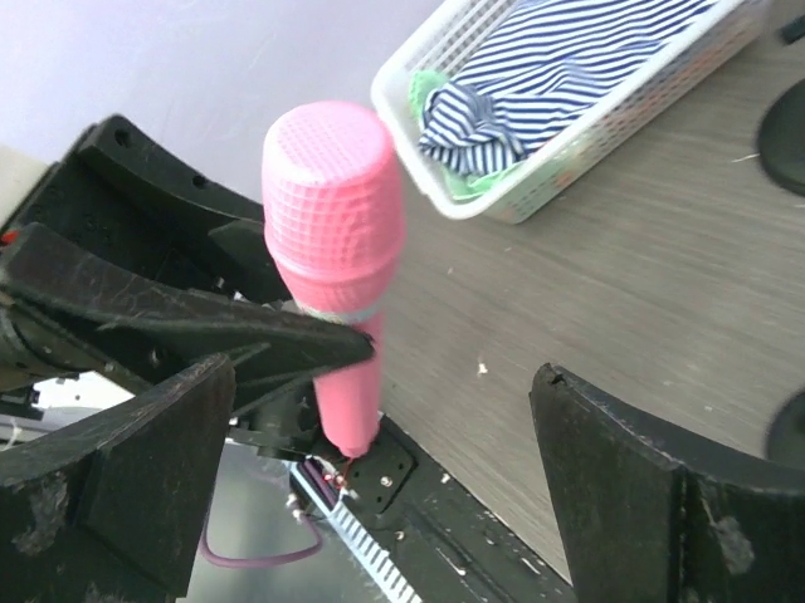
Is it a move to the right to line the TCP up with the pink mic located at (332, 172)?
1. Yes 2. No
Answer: 2
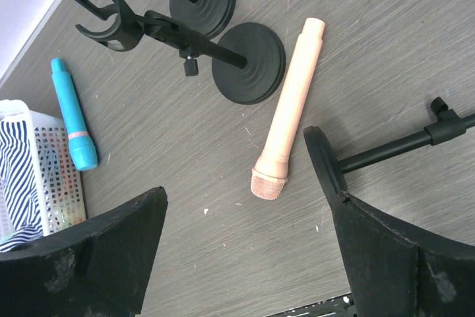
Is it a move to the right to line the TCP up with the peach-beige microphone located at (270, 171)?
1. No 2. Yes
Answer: 2
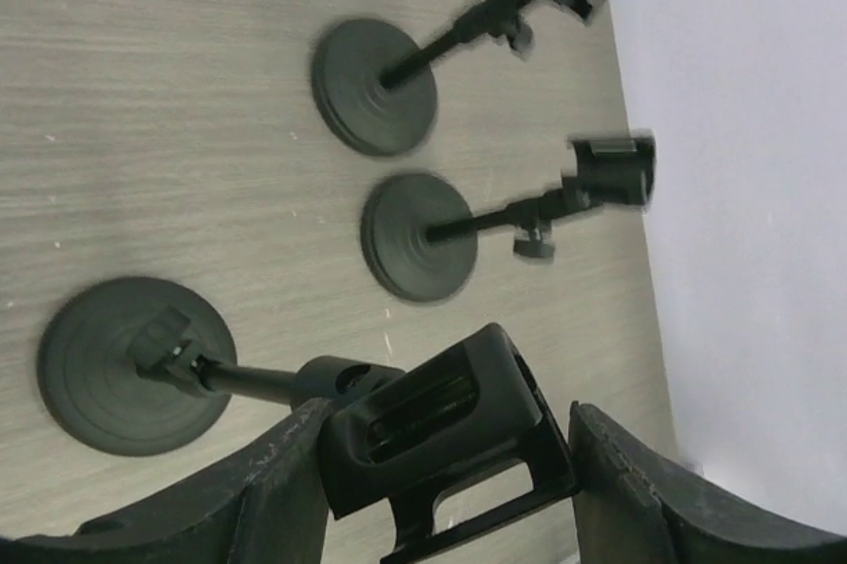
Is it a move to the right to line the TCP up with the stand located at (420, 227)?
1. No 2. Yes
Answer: 1
